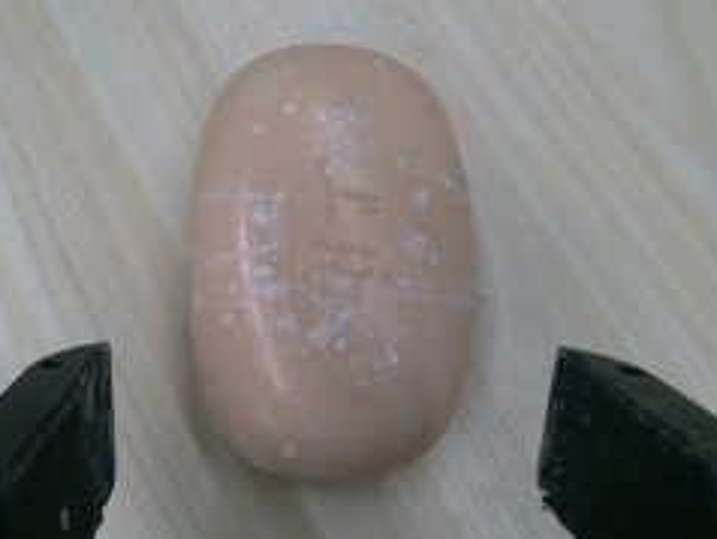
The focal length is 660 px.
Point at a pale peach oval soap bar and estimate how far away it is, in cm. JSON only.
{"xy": [332, 227], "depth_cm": 12.8}
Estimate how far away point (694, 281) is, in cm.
16.0
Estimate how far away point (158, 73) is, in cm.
15.7
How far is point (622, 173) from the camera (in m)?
0.16
